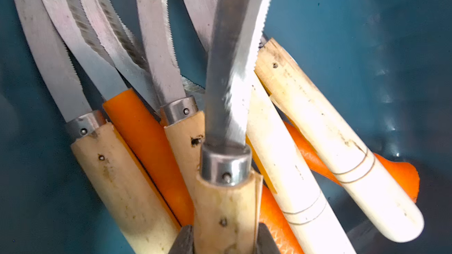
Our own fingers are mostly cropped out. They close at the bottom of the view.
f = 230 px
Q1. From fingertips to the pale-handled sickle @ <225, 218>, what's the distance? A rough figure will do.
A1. 4 centimeters

